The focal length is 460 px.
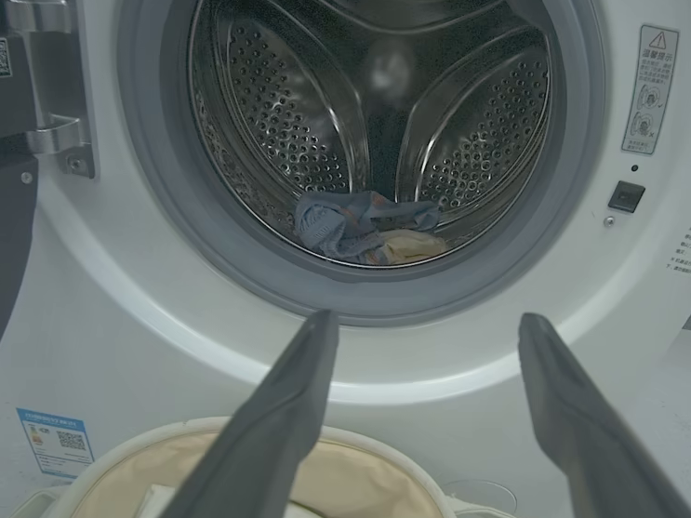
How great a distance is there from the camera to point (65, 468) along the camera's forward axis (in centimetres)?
56.0

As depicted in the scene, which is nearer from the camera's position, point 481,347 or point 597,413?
point 597,413

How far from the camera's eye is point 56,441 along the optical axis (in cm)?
53.4

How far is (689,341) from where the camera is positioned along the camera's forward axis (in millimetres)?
1002

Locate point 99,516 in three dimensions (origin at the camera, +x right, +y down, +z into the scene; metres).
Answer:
(-0.195, 0.207, 0.398)

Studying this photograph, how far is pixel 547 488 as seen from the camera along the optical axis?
1.555ft

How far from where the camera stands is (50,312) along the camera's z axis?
43.3 centimetres

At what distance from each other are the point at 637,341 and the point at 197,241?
0.377 m

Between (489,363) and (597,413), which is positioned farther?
(489,363)

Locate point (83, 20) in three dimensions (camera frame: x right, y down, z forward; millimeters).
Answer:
(-159, -146, 315)

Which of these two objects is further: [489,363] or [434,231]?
[434,231]

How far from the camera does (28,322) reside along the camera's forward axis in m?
0.443

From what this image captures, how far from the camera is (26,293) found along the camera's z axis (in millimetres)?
426

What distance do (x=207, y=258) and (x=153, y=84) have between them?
5.29 inches

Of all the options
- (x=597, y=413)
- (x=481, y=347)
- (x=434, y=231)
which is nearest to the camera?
(x=597, y=413)

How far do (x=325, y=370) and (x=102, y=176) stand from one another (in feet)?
1.116

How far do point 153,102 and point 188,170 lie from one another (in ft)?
0.181

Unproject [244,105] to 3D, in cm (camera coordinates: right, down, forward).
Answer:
(-14.1, -21.7, 69.7)

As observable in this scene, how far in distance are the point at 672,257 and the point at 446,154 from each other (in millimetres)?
406

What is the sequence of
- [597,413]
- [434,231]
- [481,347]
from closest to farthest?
[597,413], [481,347], [434,231]

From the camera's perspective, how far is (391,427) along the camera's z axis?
17.63 inches

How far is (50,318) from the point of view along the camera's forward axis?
1.432ft

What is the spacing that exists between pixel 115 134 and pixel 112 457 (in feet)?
0.835
